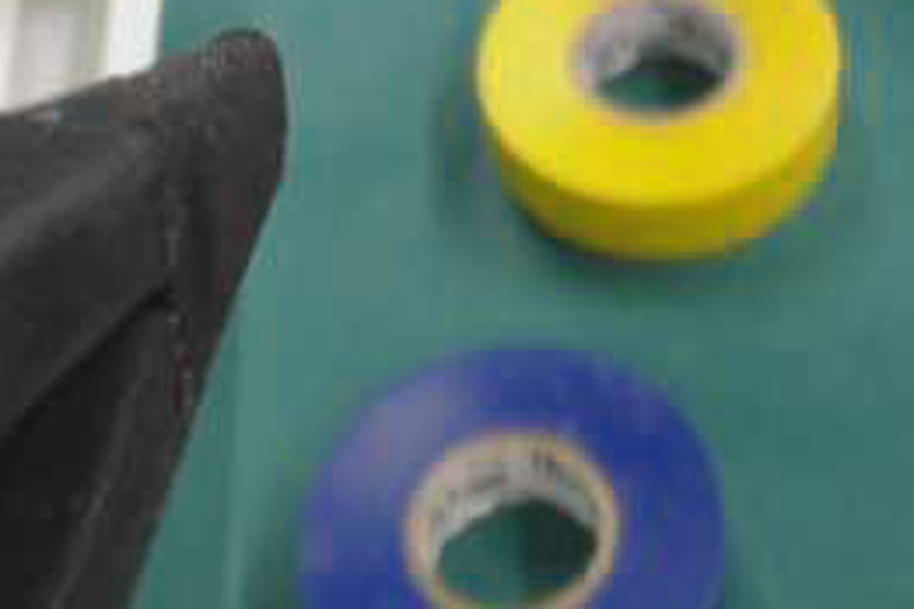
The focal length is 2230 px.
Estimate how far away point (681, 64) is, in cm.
47.9
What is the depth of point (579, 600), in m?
0.382
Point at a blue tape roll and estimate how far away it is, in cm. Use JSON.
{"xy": [485, 432], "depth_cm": 40.2}
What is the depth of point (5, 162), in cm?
12.6
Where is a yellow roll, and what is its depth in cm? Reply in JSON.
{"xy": [625, 180], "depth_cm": 43.8}
